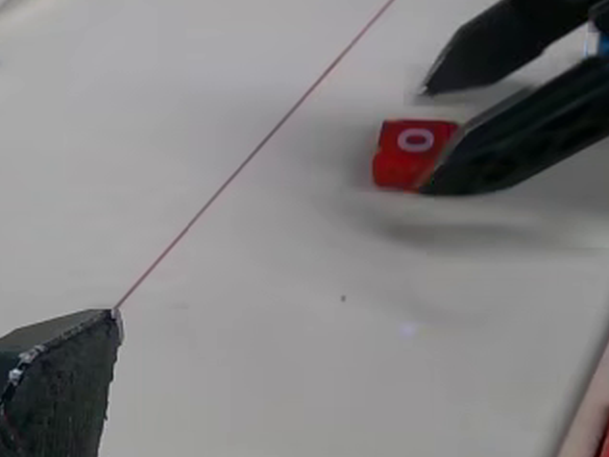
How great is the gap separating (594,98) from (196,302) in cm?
14.6

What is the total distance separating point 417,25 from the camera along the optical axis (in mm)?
375

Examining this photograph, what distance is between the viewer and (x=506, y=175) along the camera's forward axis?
254 mm

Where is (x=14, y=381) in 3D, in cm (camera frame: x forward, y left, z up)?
(7.1, 2.7, -1.5)

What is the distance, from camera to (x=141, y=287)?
0.28 meters

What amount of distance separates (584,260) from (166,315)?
14.4cm

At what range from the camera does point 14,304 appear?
0.28 meters

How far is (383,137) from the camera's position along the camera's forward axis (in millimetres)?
302

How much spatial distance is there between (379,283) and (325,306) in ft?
0.07

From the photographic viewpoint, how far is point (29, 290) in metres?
0.28

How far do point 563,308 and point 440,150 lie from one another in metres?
0.07

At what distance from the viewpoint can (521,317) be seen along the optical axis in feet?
0.79

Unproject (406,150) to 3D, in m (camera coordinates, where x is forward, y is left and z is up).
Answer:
(0.294, -0.039, 0.030)

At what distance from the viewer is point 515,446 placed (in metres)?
0.21

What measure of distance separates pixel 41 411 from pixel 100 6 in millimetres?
409

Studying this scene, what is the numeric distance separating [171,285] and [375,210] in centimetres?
8.0

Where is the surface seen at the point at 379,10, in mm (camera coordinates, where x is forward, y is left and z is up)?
(389, -38, 109)

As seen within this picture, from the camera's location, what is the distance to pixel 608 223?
0.26 m
